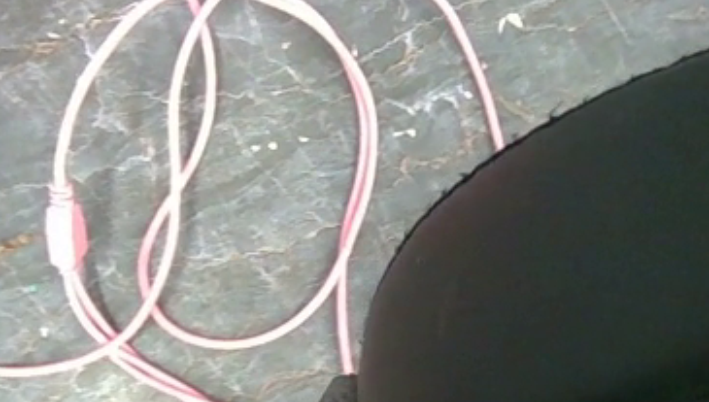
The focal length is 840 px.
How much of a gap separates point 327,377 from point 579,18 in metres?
0.201

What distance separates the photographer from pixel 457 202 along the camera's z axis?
87mm

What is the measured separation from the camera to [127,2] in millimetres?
376

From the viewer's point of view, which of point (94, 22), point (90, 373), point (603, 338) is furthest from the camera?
point (94, 22)

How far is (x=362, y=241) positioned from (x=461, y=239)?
0.283 m

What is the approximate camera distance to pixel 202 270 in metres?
0.357

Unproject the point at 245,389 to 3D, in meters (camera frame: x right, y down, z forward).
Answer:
(-0.045, 0.079, 0.349)

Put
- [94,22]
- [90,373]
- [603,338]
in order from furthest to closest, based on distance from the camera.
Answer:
[94,22] → [90,373] → [603,338]

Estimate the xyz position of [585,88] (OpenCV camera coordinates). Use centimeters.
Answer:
(10.6, -5.1, 38.7)

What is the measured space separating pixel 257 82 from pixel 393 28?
6.5 centimetres

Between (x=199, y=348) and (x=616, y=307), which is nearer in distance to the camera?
(x=616, y=307)

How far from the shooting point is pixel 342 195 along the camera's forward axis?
14.48 inches

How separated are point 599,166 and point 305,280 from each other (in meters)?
0.292

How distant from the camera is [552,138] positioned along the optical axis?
79 millimetres

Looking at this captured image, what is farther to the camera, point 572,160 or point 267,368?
point 267,368

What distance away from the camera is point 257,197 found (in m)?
0.365

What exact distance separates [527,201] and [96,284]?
30.3 centimetres

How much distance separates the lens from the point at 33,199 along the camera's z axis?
35.7cm

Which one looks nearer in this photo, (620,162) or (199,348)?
(620,162)

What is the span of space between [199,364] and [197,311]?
0.072 ft

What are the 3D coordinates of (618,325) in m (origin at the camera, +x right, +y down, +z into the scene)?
(0.021, 0.010, 0.065)

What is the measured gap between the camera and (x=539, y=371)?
0.068 metres

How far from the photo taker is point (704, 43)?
0.396m
